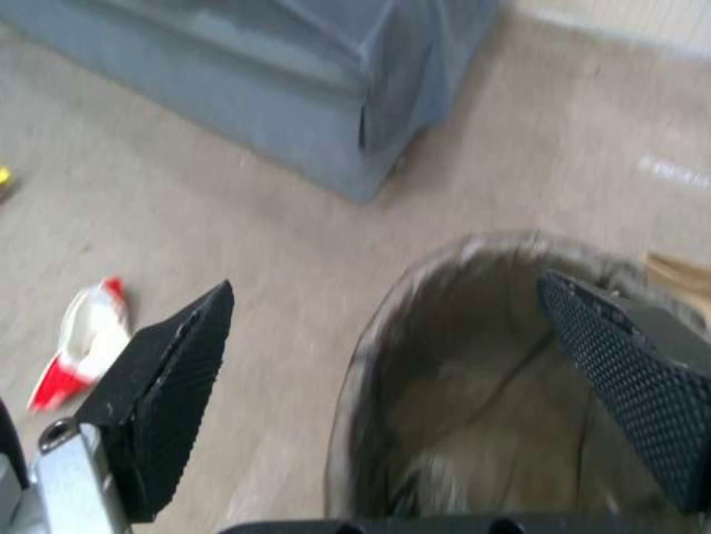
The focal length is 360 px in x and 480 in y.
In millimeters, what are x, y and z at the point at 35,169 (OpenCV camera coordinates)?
(-612, -147, 677)

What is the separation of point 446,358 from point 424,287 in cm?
9.6

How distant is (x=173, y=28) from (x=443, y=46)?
1.625 ft

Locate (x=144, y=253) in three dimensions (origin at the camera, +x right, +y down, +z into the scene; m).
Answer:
(-0.342, -0.023, 0.577)

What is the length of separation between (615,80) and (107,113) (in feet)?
3.74

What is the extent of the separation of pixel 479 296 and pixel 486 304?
11 millimetres

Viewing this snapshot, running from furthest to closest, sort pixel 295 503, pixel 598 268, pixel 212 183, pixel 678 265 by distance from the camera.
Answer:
pixel 212 183, pixel 678 265, pixel 295 503, pixel 598 268

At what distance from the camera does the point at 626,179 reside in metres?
0.65

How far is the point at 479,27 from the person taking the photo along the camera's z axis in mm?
684

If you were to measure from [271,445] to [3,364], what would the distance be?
0.38 meters

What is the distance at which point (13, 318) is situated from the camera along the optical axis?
1.678 feet

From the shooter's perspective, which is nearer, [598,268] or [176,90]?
[598,268]

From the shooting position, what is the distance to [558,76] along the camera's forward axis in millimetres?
831

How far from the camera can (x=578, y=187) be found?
2.110ft

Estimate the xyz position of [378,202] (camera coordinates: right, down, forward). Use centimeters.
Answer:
(4.1, -9.2, 63.4)

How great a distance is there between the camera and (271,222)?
61.2 centimetres

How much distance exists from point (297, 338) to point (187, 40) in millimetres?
479

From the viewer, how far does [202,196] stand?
640 millimetres

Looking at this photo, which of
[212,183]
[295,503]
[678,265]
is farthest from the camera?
[212,183]

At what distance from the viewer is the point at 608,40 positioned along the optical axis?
91.4cm

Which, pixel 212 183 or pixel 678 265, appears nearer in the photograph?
pixel 678 265

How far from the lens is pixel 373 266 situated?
56.8cm

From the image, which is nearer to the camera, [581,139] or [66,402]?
[66,402]
